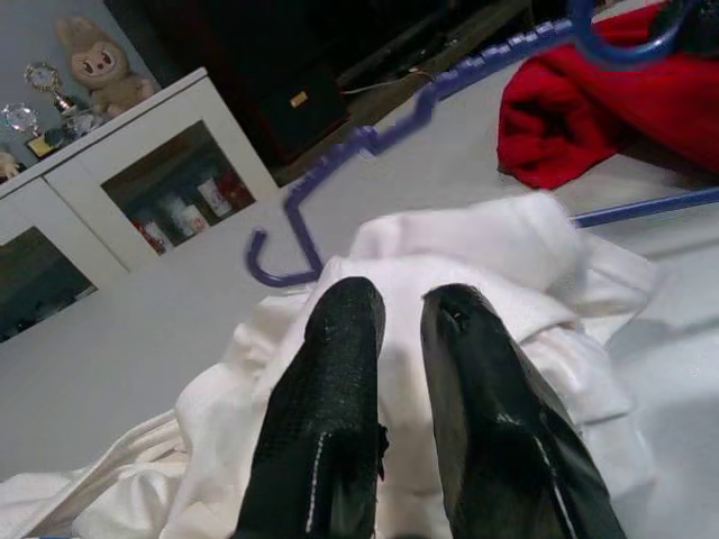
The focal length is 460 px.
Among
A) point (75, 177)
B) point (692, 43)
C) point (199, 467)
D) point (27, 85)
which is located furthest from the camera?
point (27, 85)

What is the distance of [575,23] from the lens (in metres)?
0.152

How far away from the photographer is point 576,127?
0.345 metres

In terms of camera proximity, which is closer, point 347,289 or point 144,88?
point 347,289

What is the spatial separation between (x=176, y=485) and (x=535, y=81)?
1.185 feet

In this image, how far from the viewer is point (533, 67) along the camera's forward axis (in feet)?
1.209

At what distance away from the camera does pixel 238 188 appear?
43.89 inches

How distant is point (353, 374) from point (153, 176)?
1.058m

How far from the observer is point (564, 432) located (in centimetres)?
6.1

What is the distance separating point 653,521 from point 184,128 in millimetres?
1038

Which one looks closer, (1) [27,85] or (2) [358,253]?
(2) [358,253]

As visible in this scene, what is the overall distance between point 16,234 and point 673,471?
103.2cm

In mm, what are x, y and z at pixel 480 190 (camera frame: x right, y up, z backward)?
(97, 64, -380)

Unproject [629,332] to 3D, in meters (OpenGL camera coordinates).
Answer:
(0.120, -0.030, -0.203)

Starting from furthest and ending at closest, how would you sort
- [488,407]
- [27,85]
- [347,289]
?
1. [27,85]
2. [347,289]
3. [488,407]

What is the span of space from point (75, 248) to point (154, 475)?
0.849m

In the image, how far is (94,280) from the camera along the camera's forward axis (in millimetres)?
926

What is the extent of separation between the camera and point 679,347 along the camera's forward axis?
0.187 metres

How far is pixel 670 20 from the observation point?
0.148 metres

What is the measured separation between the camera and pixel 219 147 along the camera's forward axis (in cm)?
104.2

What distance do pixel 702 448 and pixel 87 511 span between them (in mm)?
261

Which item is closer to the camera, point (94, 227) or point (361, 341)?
point (361, 341)

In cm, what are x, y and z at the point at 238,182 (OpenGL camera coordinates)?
(-30.3, 20.6, -110.0)
